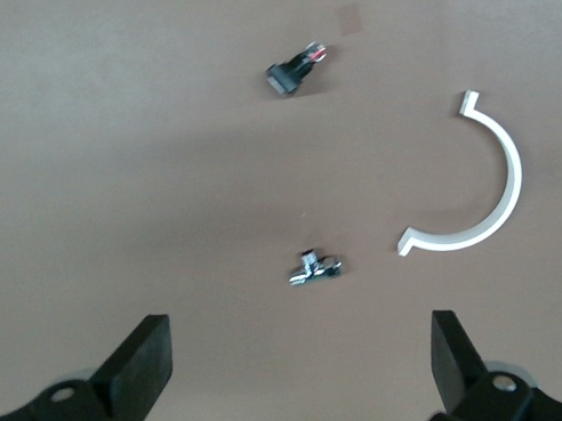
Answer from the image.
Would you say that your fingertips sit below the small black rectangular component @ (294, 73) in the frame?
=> Yes.
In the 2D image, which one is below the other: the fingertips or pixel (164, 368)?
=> In the 2D image, pixel (164, 368) is below the fingertips.
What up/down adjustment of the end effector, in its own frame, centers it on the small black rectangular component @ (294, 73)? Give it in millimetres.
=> For the arm to point straight at the small black rectangular component @ (294, 73), its up/down shift in the gripper's frame is 120 millimetres up.
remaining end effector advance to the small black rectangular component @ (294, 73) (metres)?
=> Around 0.29 metres forward.
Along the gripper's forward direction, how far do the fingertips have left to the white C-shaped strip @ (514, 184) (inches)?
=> Something like 12 inches.
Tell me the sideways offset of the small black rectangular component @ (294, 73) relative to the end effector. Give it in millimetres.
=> 28 millimetres left to line up with the small black rectangular component @ (294, 73).
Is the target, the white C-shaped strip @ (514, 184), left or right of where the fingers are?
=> Should be right.
